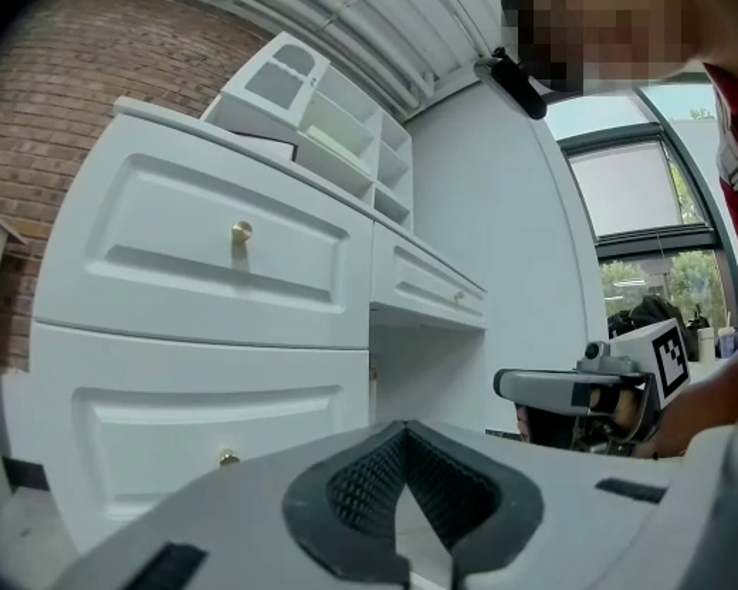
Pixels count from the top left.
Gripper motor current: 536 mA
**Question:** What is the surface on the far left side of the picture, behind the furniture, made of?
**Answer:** It is a brick wall.

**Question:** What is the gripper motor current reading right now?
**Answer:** 536 mA

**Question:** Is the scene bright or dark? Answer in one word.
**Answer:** Bright

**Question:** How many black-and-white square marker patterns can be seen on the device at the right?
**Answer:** There is one marker pattern visible.

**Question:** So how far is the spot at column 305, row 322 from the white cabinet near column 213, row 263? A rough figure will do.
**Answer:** Just about 12 centimetres.

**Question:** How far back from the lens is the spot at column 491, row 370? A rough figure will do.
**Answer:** I'd estimate 92 centimetres.

